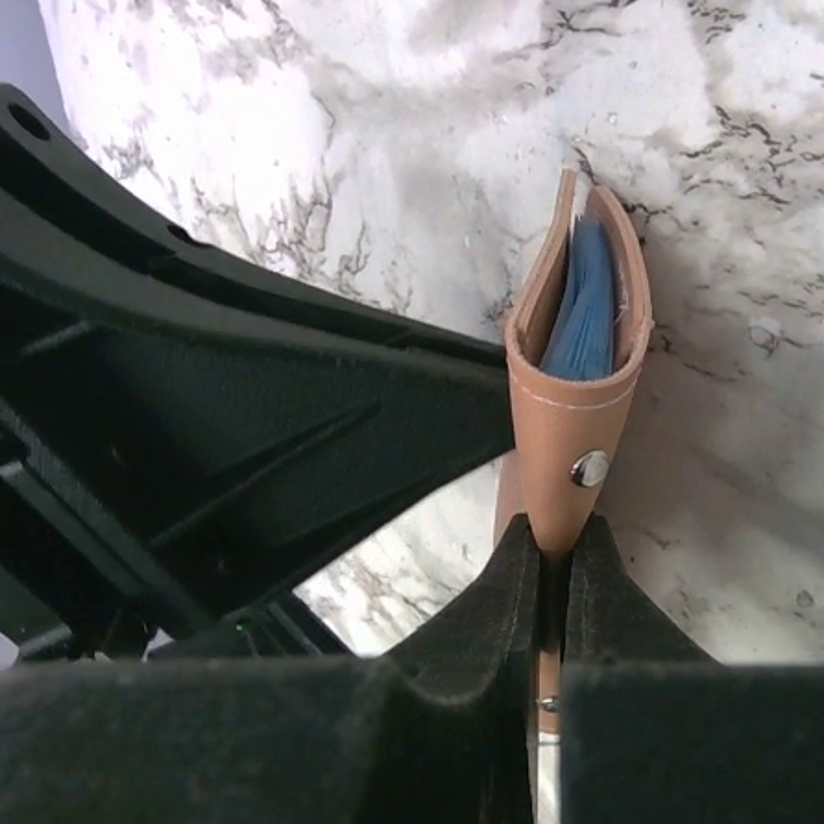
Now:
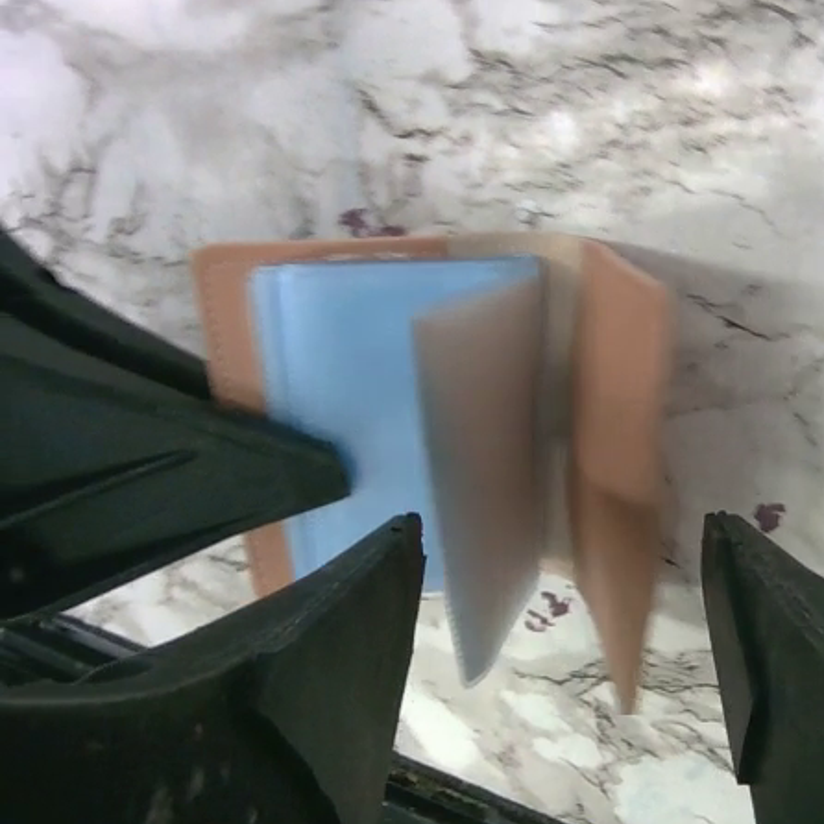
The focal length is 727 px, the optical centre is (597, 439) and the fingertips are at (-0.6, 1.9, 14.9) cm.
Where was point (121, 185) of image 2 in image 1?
[349, 223]
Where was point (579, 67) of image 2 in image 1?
out of view
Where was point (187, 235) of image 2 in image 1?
[400, 283]
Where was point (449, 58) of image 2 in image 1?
[687, 116]
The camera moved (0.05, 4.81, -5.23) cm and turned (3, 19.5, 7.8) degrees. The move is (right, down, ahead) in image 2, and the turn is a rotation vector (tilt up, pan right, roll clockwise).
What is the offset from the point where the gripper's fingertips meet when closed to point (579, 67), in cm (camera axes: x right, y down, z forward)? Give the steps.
In image 1: out of view, so can't triangulate
Depth by eye ≈ 18.0 cm
Right of the camera = (x - centre x) · depth / focal length = (579 - 597) · 18.0 / 727 = -0.4 cm
Down from the camera = (y - centre y) · depth / focal length = (67 - 439) · 18.0 / 727 = -9.2 cm
Offset = (right, down, depth) - fingertips = (-0.4, -9.2, 18.0) - (-0.6, 1.9, 14.9) = (0.2, -11.1, 3.1) cm
Between the fingers? no
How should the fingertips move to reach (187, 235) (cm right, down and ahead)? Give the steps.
In image 1: (400, 283)
Lens distortion: small
Corrected for the turn = (400, 283) rotated by (-3, -19.5, -7.8) degrees = (77, 350)
Parallax in y = 350 - 235 = 115 px
Pixels from centre = 350 - 439 = -89 px
Depth = (focal length · move down - pixels from centre · move ahead) / parallax = (727 · 4.81 - (-89) · (-5.23)) / 115 = (3496.87 - 465.47) / 115 = 3031.4 / 115 = 26.4 cm
Right of the camera ≈ -15.1 cm
Down from the camera ≈ -7.5 cm
Offset = (right, down, depth) - fingertips = (-15.1, -7.5, 26.4) - (-0.6, 1.9, 14.9) = (-14.5, -9.4, 11.5) cm
Between the fingers? no
